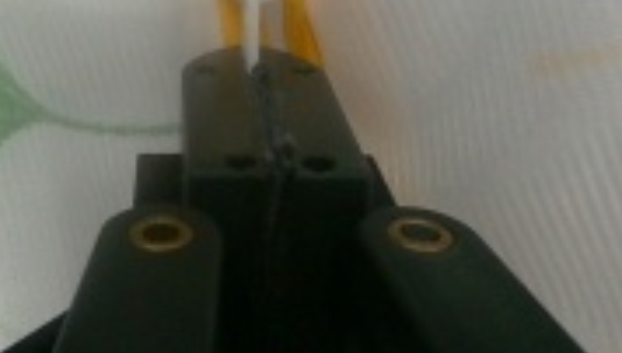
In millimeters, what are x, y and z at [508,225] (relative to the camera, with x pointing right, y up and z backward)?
(31, -7, -131)

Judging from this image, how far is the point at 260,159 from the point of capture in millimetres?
80

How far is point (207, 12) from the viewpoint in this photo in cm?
11.3

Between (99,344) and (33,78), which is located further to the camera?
(33,78)

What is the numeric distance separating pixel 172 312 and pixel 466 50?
8.4 cm

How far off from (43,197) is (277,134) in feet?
0.125

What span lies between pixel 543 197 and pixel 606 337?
23 millimetres

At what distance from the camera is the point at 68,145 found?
106mm

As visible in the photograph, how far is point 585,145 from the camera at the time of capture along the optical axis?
131mm

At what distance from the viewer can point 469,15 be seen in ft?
0.427

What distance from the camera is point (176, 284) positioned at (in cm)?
6.5

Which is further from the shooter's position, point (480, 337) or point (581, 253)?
point (581, 253)

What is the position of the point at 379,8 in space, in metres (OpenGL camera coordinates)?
(0.011, 0.028, -0.128)

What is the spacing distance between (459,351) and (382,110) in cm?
7.6

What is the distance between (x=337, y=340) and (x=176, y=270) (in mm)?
23

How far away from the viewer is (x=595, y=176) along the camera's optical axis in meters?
0.131

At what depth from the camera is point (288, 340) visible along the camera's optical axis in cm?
8.2

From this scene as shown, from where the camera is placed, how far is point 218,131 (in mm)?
84

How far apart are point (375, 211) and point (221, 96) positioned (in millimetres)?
24

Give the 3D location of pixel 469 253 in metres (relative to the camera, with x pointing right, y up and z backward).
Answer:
(0.014, -0.007, -0.074)
